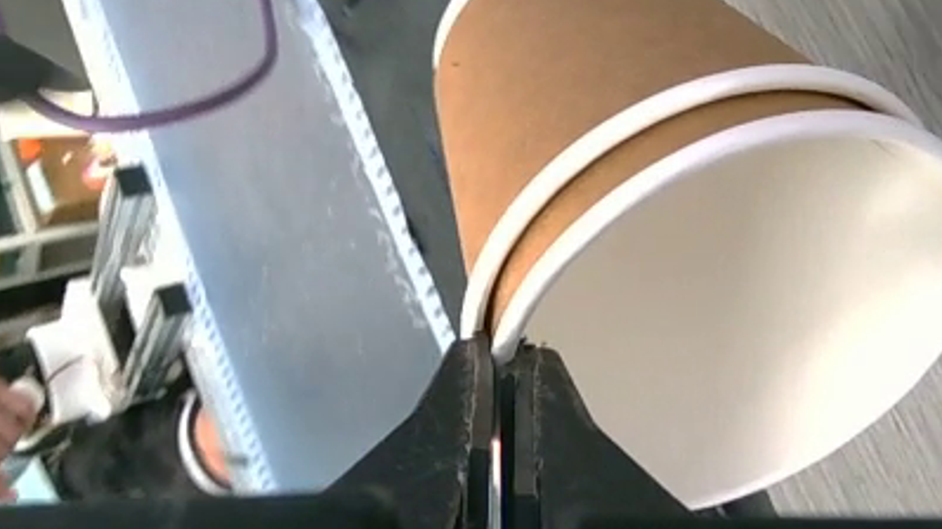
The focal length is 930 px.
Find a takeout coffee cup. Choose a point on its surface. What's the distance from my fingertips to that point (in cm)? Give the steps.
Where the fingertips would meet: pixel (512, 363), depth ~ 14.9 cm
Takeout coffee cup: pixel (718, 218), depth ~ 18.0 cm
Forward = object depth - fingertip depth = 18.0 - 14.9 = 3.1 cm
Right of the fingertips ~ 3.9 cm
Down from the fingertips ~ -2.4 cm
Distance = sqrt(forward**2 + right**2 + down**2) = sqrt(3.1**2 + 3.9**2 + (-2.4)**2) = 5.5 cm
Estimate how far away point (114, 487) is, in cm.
93.8
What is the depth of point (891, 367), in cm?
16.8
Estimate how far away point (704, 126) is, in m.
0.130
